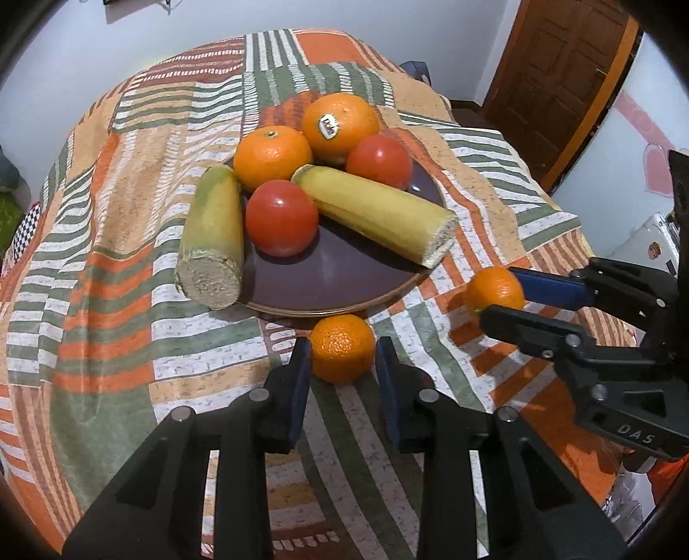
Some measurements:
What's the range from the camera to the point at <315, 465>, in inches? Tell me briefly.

About 4.3 in.

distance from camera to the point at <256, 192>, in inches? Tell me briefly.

Around 5.8 in.

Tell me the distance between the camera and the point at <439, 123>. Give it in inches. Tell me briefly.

Estimated at 13.6 in.

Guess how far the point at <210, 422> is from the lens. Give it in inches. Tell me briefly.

The camera is 2.5 in from the point at <210, 422>.

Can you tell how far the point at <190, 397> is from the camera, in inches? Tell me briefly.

Roughly 4.8 in from the viewpoint.

